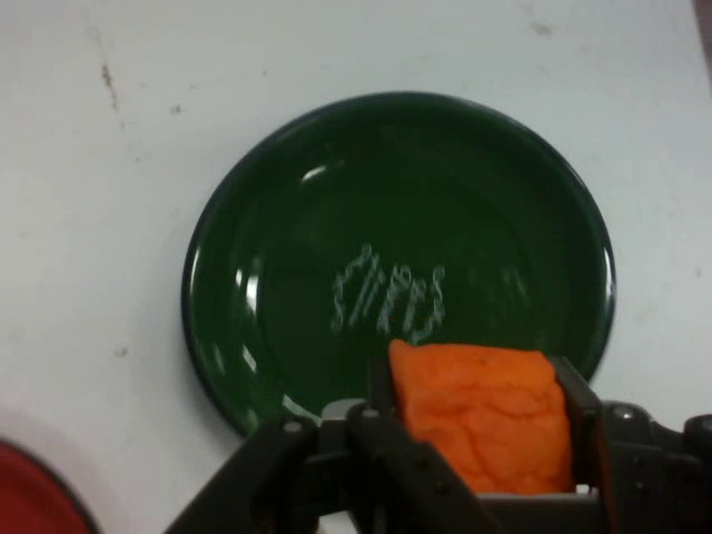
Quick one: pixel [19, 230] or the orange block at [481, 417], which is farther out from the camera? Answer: It's pixel [19, 230].
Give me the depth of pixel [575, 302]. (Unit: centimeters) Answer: It's roughly 33.0 centimeters from the lens.
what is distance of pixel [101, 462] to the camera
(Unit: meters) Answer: It's 0.355 meters away.
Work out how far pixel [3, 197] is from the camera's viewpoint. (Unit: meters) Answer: It's about 0.417 meters away.
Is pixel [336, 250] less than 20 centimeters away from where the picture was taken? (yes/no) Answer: No.
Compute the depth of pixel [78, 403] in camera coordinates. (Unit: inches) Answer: About 14.5 inches.
